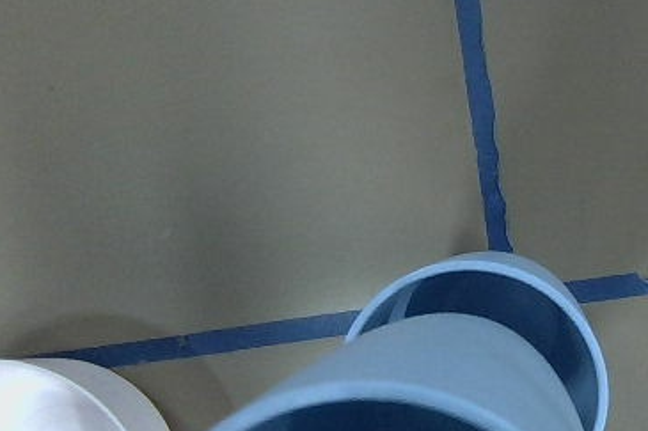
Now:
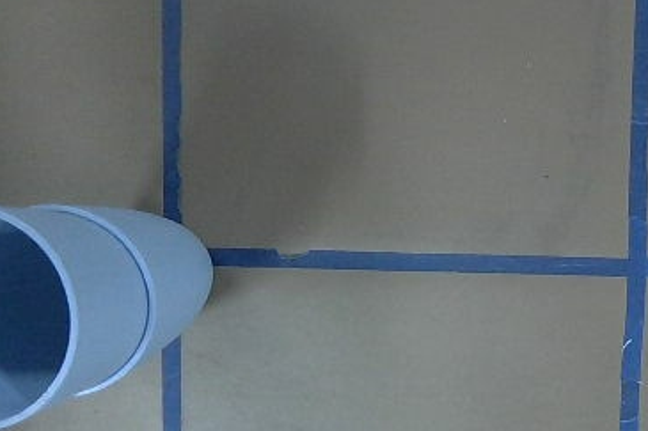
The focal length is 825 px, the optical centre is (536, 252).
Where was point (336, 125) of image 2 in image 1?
out of view
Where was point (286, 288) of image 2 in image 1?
out of view
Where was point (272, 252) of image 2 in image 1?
[632, 277]
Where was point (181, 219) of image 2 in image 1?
[511, 253]
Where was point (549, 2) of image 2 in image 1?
out of view
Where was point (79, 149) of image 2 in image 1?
[374, 187]
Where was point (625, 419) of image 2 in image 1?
out of view
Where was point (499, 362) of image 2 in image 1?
out of view
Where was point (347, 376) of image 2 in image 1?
out of view
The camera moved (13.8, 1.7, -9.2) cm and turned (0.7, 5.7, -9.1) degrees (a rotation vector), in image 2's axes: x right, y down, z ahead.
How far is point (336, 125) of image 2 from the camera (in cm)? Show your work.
In image 1: out of view, so can't triangulate
Estimated depth ≈ 41.8 cm
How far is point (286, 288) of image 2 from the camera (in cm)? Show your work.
In image 1: out of view, so can't triangulate
Estimated depth ≈ 42.5 cm
